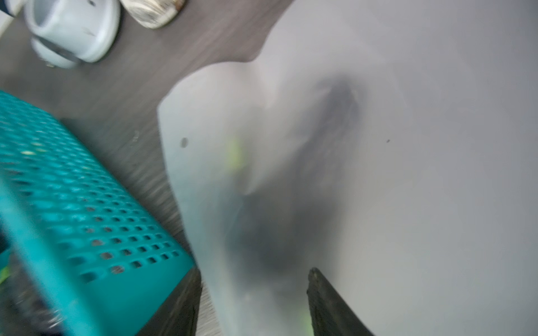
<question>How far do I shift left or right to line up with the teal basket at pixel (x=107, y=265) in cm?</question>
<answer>Left by 8.9 centimeters</answer>
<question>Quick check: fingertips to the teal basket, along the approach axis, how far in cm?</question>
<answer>1.2 centimeters</answer>
